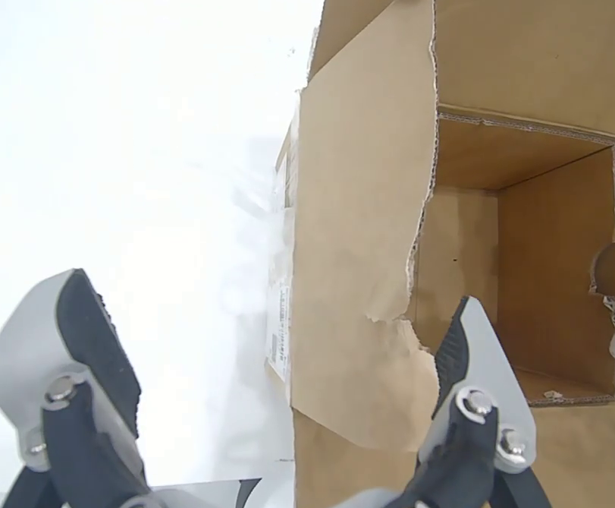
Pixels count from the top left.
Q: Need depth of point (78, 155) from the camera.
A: 0.380 m
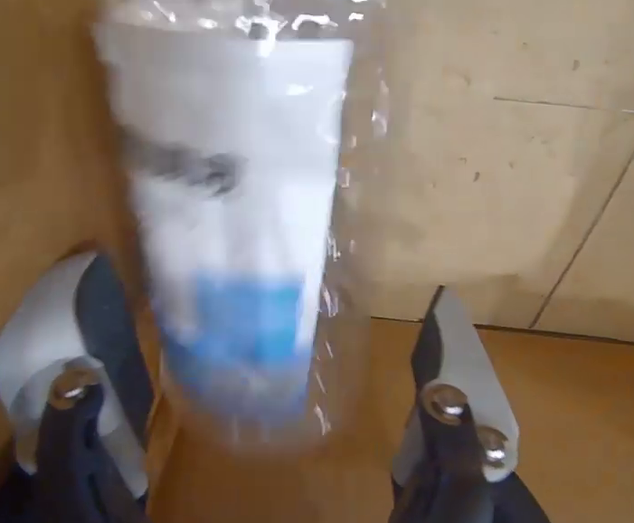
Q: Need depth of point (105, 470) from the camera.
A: 0.071 m
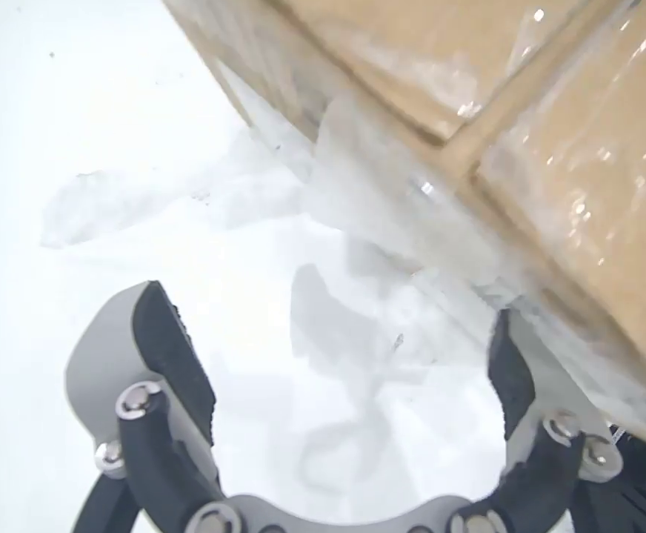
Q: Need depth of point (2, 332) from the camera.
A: 0.246 m
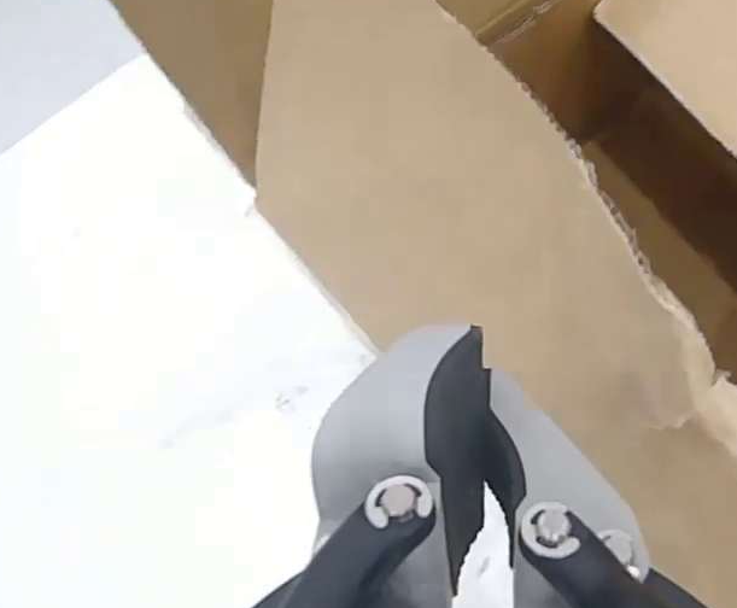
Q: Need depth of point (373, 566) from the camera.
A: 0.077 m
